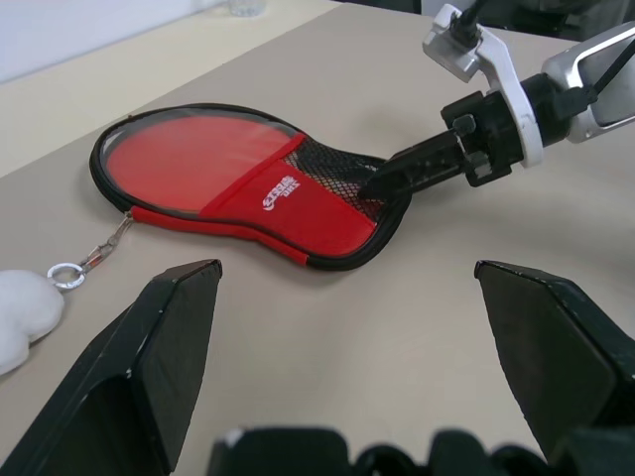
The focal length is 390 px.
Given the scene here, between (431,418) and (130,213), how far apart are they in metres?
0.247

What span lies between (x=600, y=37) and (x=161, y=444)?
308 mm

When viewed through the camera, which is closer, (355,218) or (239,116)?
(355,218)

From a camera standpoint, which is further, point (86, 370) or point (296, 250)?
point (296, 250)

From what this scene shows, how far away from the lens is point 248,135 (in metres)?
0.369

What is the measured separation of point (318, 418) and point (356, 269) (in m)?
0.107

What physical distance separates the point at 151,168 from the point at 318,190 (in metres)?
0.146

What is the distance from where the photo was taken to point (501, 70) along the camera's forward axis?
0.241 metres

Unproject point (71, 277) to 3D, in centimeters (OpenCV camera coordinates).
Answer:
(-16.4, 2.4, 26.0)

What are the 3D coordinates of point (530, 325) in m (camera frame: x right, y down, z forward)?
(0.043, 0.017, 0.079)

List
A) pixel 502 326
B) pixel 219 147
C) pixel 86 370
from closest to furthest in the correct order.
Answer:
1. pixel 86 370
2. pixel 502 326
3. pixel 219 147

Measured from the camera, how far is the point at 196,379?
82mm

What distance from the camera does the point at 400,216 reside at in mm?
291

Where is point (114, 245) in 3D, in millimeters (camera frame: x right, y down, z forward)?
(-147, 3, 282)

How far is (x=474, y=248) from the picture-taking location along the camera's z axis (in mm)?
295

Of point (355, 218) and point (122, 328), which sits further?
point (355, 218)

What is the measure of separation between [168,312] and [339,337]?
7.10 inches

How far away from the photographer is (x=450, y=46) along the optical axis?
247 mm

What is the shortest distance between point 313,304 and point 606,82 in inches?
8.87

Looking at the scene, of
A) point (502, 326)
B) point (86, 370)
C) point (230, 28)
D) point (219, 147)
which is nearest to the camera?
point (86, 370)

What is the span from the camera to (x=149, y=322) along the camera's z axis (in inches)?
2.61

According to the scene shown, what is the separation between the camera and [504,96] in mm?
243

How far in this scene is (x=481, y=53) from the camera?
0.797 feet
